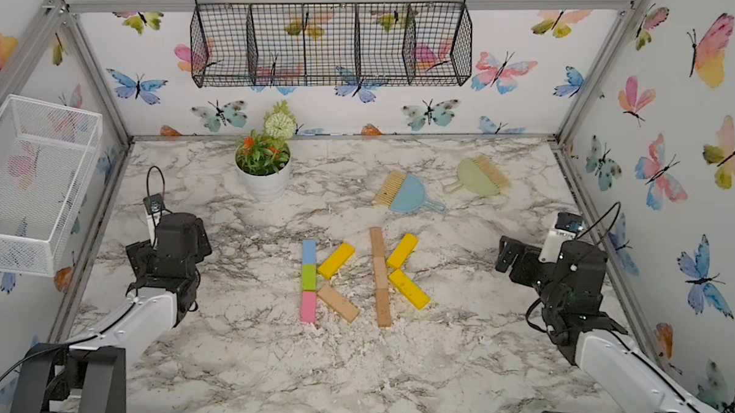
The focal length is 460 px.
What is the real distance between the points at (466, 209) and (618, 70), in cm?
47.0
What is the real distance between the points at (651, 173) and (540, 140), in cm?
31.7
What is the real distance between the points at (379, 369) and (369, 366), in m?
0.018
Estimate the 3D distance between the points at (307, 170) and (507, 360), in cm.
61.0
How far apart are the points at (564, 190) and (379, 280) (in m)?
0.538
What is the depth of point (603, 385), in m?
0.566
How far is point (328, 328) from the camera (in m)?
0.906
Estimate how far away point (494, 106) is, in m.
1.185
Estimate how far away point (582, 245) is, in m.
0.701
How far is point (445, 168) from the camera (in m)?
1.172
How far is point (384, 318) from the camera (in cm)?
90.7
